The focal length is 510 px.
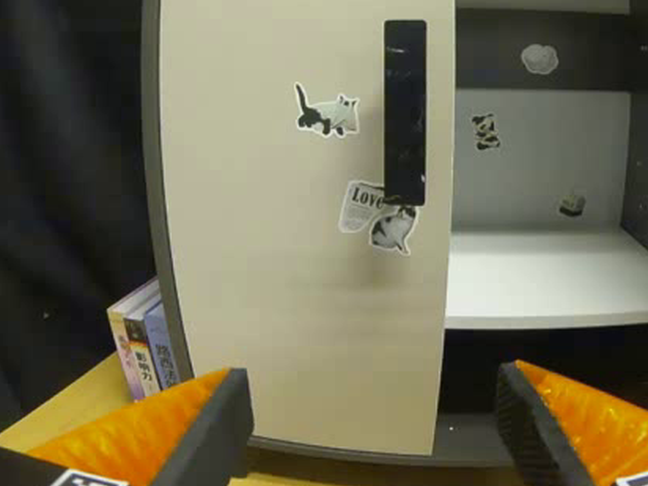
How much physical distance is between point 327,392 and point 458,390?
20.2cm

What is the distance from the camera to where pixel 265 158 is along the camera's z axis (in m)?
0.409

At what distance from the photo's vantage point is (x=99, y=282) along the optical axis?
101.3cm

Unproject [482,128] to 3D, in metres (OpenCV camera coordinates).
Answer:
(0.212, -0.170, 0.633)

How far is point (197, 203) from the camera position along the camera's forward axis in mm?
441

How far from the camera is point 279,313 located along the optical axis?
0.466 m

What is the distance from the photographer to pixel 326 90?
1.229 ft

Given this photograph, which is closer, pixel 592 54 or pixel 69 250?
pixel 592 54

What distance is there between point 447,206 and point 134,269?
77.7 centimetres

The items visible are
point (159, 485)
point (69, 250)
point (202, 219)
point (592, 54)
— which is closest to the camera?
point (159, 485)

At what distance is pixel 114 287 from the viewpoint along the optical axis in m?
1.012

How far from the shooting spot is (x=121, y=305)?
2.156ft

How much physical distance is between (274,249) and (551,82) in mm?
442

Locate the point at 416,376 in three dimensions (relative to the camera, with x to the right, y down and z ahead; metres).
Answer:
(0.083, 0.147, 0.458)

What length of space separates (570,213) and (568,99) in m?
0.182

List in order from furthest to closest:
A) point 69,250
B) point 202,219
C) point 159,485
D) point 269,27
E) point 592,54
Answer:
point 69,250
point 592,54
point 202,219
point 269,27
point 159,485

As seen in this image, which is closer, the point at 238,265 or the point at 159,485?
the point at 159,485

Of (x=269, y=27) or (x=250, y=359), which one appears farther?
(x=250, y=359)

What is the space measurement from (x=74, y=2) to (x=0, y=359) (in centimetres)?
92.4

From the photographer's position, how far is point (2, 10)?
785 millimetres

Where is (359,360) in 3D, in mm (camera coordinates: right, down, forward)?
(31, 128, 466)

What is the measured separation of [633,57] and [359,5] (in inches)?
16.83

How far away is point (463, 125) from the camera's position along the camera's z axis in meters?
0.637
